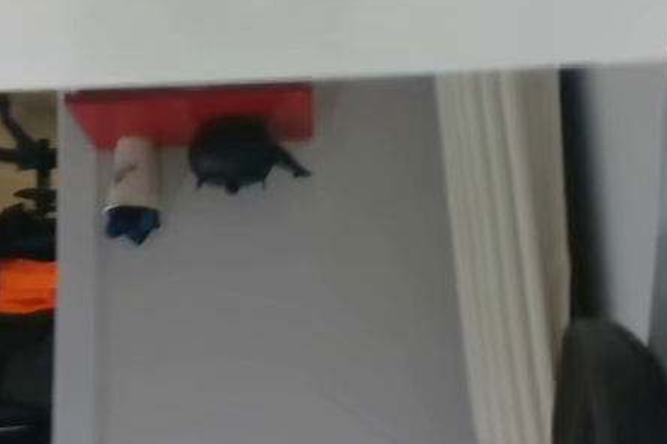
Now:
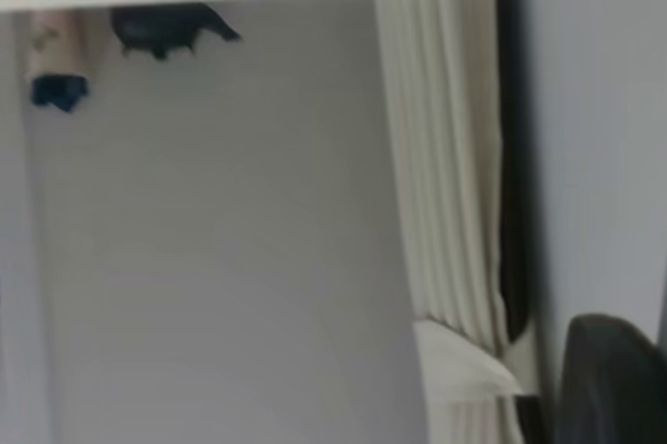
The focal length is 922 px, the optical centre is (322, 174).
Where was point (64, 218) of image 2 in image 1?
[128, 348]
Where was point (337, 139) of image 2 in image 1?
[401, 278]
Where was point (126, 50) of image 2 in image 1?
[199, 185]
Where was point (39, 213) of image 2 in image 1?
[104, 343]
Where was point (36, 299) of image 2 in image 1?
[94, 431]
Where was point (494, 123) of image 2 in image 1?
[562, 252]
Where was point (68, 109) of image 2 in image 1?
[141, 241]
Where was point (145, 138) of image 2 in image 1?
[212, 270]
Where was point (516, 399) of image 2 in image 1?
out of view
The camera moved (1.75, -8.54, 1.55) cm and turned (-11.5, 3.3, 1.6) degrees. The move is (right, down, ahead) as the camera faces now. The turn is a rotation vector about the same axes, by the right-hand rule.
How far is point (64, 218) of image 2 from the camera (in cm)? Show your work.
Match in image 1: (128, 348)
Lens distortion: small
Corrected for the turn = (128, 348) rotated by (11.5, -3.3, -1.6) degrees = (78, 168)
Shift in y = 168 - 218 = -50 px
Pixels from centre = 168 - 174 = -6 px
Depth = (focal length * move down - pixels from centre * move ahead) / shift = (922 * (-8.54) - (-6) * 1.55) / (-50) = (-7873.88 - (-9.3)) / (-50) = -7864.58 / (-50) = 157.3 cm
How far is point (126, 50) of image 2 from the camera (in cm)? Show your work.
Match in image 1: (199, 185)
Lens distortion: small
Corrected for the turn = (199, 185) rotated by (11.5, -3.3, -1.6) degrees = (139, 1)
Shift in y = 1 - 50 = -49 px
Pixels from centre = 1 - 174 = -173 px
Depth = (focal length * move down - pixels from centre * move ahead) / shift = (922 * (-8.54) - (-173) * 1.55) / (-49) = (-7873.88 - (-268.15)) / (-49) = -7605.73 / (-49) = 155.2 cm
